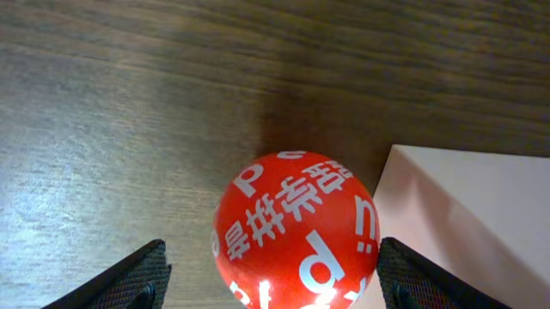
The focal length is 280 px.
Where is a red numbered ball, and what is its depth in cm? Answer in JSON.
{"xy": [296, 231], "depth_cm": 8.1}
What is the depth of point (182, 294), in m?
0.170
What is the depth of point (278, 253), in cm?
8.0
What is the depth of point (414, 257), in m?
0.076
